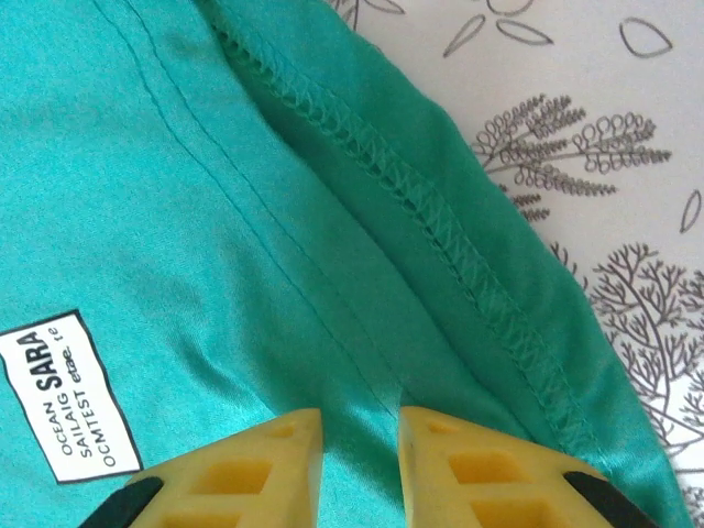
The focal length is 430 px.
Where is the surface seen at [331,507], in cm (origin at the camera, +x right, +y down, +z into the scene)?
(-0.6, 6.0, 10.5)

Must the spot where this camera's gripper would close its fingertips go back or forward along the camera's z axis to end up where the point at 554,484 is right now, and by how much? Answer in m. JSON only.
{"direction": "back", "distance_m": 0.034}

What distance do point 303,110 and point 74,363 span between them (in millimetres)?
92

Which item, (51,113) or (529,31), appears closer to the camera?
(529,31)

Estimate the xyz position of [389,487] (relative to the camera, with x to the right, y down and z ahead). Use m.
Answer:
(0.008, 0.052, 0.100)

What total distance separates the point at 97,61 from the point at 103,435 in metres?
0.097

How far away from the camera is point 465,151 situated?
0.083 m

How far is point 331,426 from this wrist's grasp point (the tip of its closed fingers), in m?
0.008

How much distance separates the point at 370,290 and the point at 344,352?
0.015 meters

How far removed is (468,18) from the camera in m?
0.078

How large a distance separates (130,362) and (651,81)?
12.9 cm

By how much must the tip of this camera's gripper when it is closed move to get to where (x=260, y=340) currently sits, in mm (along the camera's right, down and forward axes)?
(-23, -18, 3)

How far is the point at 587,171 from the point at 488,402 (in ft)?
0.162

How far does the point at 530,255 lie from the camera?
0.083m

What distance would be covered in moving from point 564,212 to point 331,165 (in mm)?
46

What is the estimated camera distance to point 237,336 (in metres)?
0.097

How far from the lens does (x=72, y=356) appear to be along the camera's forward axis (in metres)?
0.115

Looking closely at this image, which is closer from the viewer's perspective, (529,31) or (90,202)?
(529,31)

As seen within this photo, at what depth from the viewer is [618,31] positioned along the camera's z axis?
74mm

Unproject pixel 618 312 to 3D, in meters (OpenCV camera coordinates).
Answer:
(0.052, 0.010, 0.084)

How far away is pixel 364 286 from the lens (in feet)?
0.296

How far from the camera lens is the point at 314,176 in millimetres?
87

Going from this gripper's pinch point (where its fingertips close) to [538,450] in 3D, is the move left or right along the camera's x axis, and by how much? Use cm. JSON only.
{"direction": "right", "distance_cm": 2.9}

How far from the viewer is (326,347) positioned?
95 millimetres
